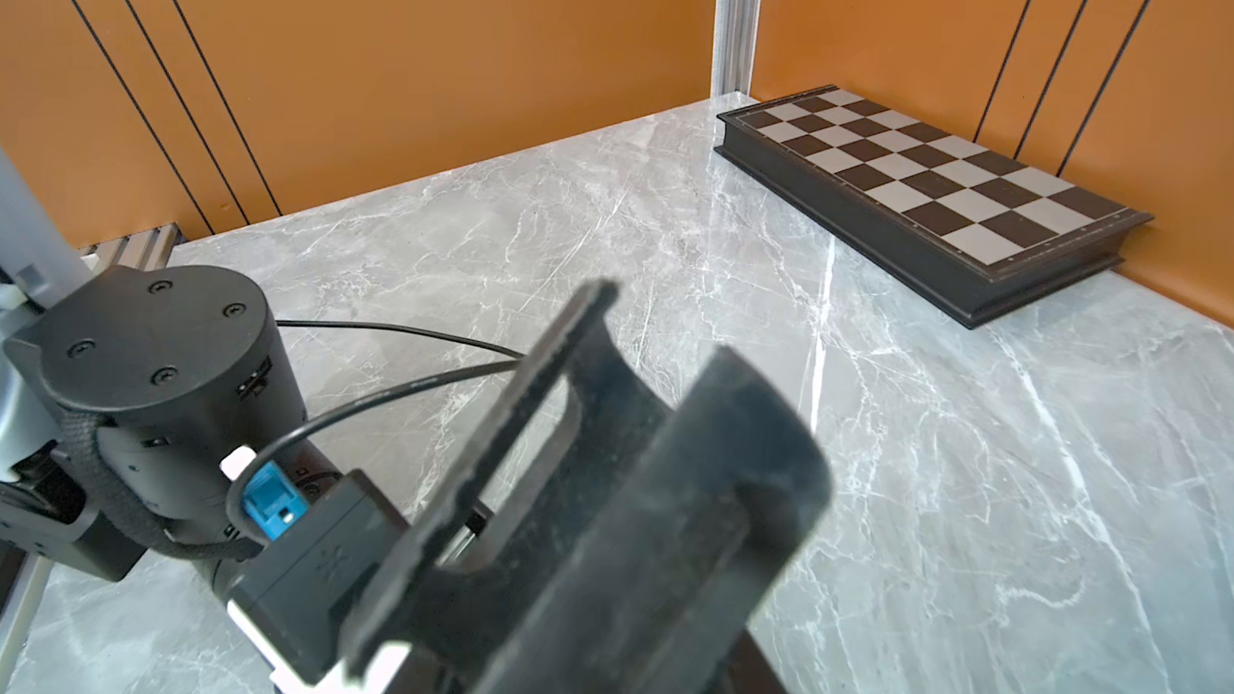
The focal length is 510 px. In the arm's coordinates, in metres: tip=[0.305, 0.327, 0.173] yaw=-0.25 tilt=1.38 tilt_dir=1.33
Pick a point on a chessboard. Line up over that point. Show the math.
Chessboard: at (968, 222)
Where the gripper would land: below the picture
Error right in the picture ≈ 0.272 m
Error up in the picture ≈ 0.285 m
Picture right, in the arm's axes = (cos(yaw), sin(yaw)) = (cos(-0.25), sin(-0.25)) = (0.969, -0.247)
Picture up, in the arm's axes = (-sin(yaw), cos(yaw)) = (0.247, 0.969)
Move = error right · picture right + error up · picture up = 0.272 · (0.969, -0.247) + 0.285 · (0.247, 0.969) = (0.334, 0.209) m
New position = tip + move = (0.305, 0.327) + (0.334, 0.209) = (0.639, 0.536) m
Distance to move = √(0.334² + 0.209²) = 0.394 m
Lined up to begin with (within 0.02 m)? 0.394 ≥ 0.02, so no
